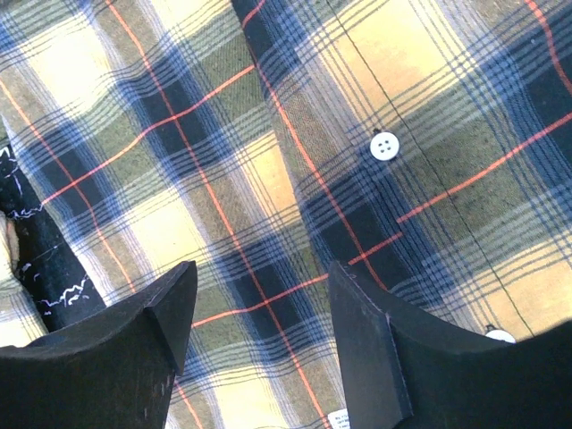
Give a pixel on a single white button, and its distance along the optical axis in centimeters.
(384,146), 17.6 centimetres
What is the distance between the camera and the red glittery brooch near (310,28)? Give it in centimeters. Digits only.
not in this picture
